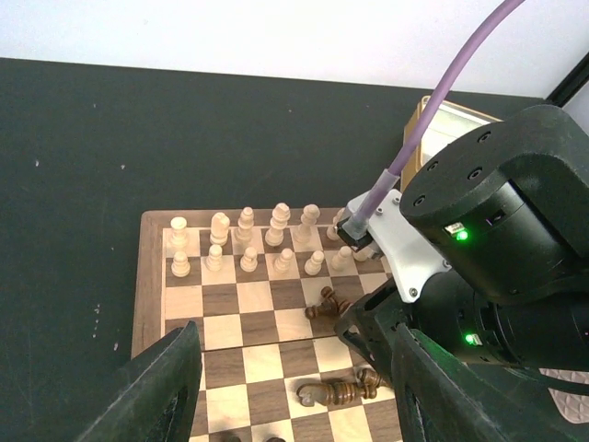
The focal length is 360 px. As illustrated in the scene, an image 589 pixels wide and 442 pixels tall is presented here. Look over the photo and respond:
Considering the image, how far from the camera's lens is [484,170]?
5.28 inches

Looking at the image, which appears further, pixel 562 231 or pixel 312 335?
pixel 312 335

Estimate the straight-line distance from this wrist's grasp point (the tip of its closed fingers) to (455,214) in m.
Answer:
0.082

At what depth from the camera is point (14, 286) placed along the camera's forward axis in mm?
307

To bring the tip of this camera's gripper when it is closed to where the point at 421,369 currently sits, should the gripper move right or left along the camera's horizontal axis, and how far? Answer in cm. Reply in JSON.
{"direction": "right", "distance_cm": 2.5}

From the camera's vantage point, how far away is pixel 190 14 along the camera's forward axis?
1.680ft

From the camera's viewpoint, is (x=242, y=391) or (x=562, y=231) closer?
(x=562, y=231)

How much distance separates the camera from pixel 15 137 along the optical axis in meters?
0.398

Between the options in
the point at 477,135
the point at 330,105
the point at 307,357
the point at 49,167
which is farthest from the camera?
the point at 330,105

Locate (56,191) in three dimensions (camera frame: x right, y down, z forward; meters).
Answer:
(-0.248, -0.034, 0.370)

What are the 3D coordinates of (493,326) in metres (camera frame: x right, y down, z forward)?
(0.101, 0.053, 0.183)

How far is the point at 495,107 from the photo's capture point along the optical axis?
2.397 feet

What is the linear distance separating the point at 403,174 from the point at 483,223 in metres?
0.371

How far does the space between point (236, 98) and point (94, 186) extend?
0.796ft

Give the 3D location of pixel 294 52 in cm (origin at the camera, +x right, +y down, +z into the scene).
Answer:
(-0.3, -28.5, 59.9)

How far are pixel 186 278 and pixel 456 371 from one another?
0.938 feet

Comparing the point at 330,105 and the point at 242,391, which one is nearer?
the point at 242,391

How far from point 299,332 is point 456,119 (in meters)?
0.436

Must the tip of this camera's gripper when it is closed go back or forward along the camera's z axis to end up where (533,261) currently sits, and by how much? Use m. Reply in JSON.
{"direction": "forward", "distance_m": 0.045}

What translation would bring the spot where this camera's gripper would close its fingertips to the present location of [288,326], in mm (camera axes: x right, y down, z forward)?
(-7, 57, 220)

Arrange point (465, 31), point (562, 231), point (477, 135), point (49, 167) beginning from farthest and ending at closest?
point (465, 31) → point (49, 167) → point (477, 135) → point (562, 231)

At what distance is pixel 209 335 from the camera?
296mm

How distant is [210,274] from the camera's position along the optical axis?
32.8 centimetres

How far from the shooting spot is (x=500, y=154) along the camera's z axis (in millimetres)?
133

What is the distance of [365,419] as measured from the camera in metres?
0.285

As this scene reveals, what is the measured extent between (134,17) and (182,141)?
0.683 feet

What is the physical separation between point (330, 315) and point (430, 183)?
0.649 ft
